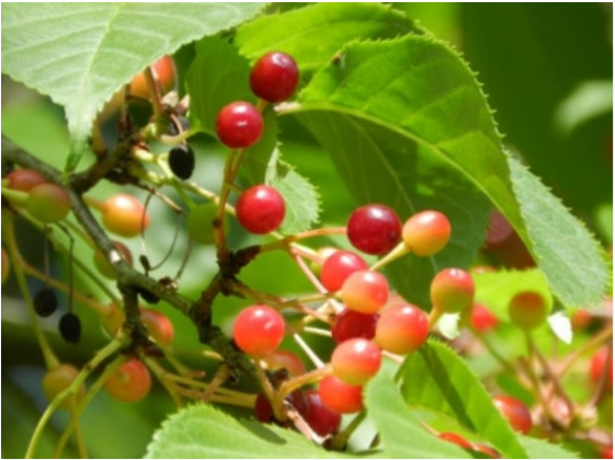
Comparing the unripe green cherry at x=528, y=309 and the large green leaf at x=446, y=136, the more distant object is the unripe green cherry.
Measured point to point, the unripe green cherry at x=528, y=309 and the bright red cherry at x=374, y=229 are 10.8 centimetres apart.
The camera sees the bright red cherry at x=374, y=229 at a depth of 37.5 centimetres.
